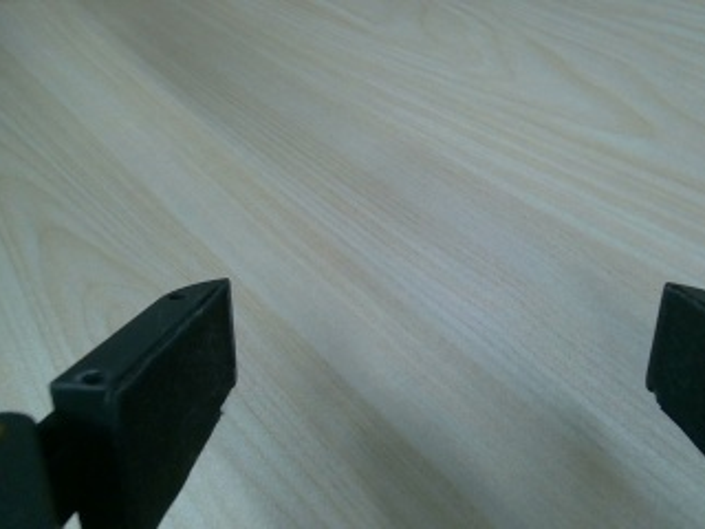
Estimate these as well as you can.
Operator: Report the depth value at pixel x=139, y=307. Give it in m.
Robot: 0.160 m from the camera.
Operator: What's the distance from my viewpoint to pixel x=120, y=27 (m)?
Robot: Roughly 0.256 m from the viewpoint.
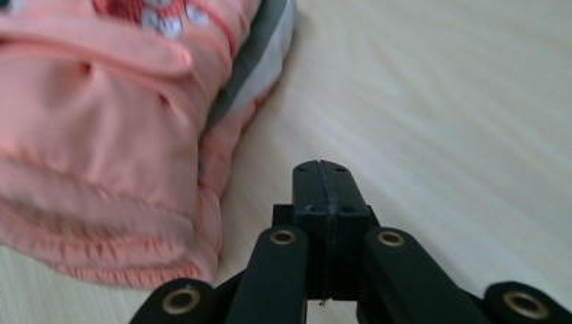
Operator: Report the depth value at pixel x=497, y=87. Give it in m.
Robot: 0.169 m from the camera.
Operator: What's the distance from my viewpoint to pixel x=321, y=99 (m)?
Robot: Roughly 0.185 m from the viewpoint.
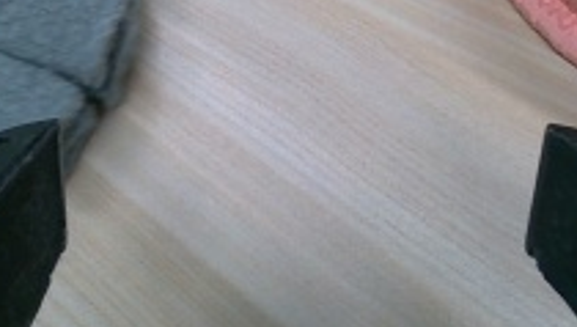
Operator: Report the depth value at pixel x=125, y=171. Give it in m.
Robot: 0.148 m from the camera.
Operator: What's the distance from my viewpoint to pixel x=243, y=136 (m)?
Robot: Roughly 0.151 m from the viewpoint.
